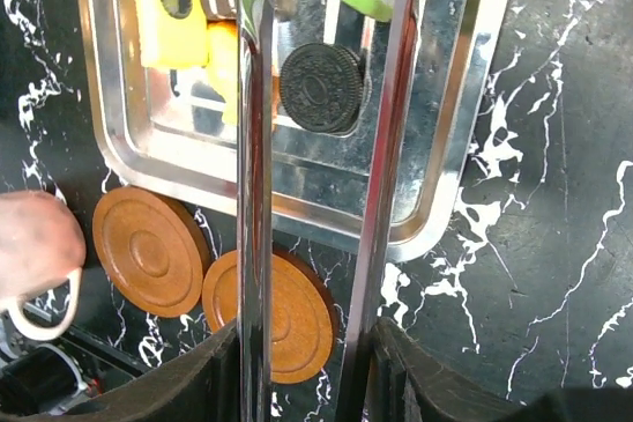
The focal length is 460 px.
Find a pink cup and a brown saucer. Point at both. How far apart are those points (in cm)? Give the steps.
Pink cup: at (23, 239), depth ~ 34.1 cm
Brown saucer: at (151, 245), depth ~ 35.3 cm
Gap across the image ~ 9.4 cm
Depth gap = 35.3 - 34.1 = 1.2 cm
Straight-line distance = sqrt(gap across the image**2 + depth gap**2) = sqrt(9.4**2 + 1.2**2) = 9.5 cm
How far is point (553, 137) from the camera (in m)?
0.218
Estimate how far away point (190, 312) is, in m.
0.376
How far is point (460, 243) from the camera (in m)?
0.259
